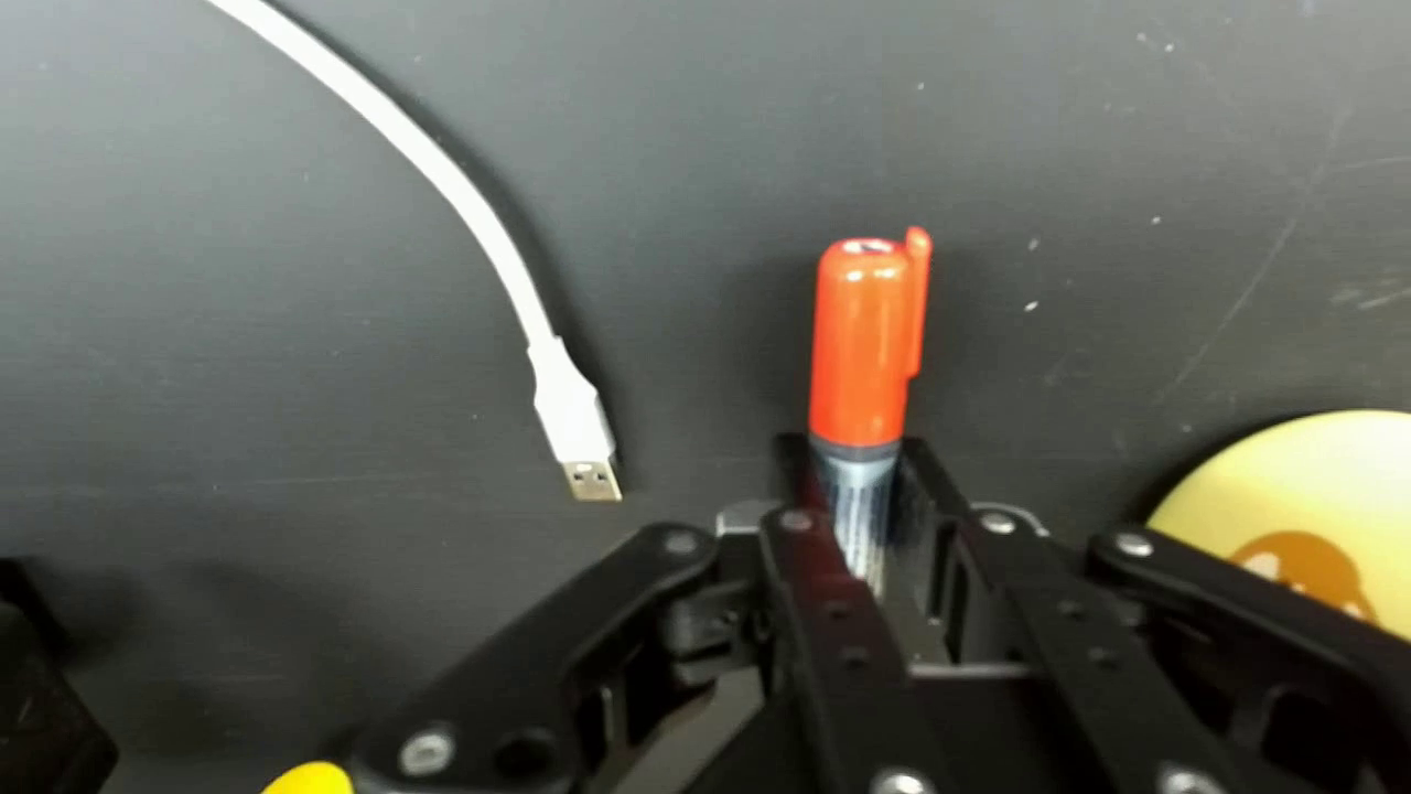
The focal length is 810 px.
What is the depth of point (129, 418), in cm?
18.3
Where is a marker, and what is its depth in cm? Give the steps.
Position in the image: (874, 271)
Opposite edges: (810, 401), (904, 411)
Size in pixels = sqrt((904 - 810)^2 + (411 - 401)^2) = 95 px
Real size ≈ 1.8 cm
Distance = focal length * real size / size in pixels = 810 * 1.8 / 95 = 15.3 cm
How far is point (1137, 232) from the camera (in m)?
0.165
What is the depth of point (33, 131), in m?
0.157
